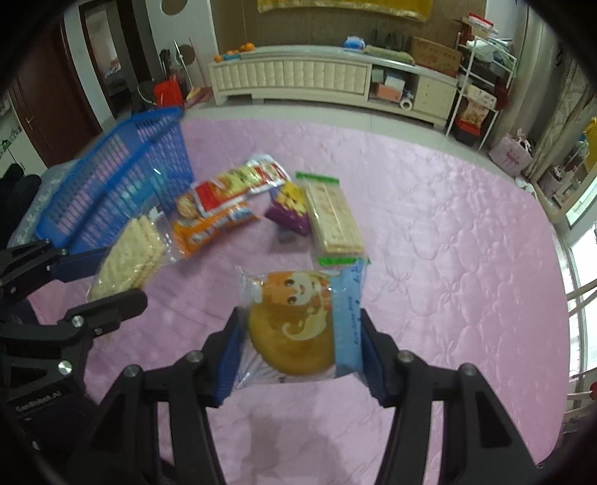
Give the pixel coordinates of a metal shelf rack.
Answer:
(481, 85)

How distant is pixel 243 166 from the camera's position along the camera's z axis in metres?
0.333

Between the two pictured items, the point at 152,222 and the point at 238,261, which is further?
the point at 238,261

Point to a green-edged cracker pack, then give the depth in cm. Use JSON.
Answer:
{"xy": [334, 219], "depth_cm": 25.8}

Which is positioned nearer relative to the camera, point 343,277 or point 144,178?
point 343,277

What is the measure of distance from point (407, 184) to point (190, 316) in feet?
1.161

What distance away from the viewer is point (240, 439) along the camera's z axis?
0.161 meters

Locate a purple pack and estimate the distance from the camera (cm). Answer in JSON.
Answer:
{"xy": [289, 209], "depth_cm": 25.6}

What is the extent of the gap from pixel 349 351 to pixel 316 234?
16.9 cm

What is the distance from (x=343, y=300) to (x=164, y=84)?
206.1cm

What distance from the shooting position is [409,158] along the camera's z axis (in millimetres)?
354

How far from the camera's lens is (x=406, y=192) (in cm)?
31.0

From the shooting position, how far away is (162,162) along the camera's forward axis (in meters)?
0.240

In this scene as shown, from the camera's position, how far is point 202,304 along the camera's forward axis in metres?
0.232

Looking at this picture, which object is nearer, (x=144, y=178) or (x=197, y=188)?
(x=144, y=178)

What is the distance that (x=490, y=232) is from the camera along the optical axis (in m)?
0.272

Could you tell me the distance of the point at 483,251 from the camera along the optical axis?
25.5 cm

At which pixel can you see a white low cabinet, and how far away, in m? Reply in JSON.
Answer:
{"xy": [298, 78], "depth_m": 1.167}

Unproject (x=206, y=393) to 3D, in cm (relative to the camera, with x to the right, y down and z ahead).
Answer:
(-3.1, 4.6, 6.0)

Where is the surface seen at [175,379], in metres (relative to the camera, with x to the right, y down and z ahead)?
(-0.042, 0.042, 0.059)

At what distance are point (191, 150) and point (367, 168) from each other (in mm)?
336

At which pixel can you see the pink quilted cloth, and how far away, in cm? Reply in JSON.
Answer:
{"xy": [447, 261], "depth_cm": 25.0}
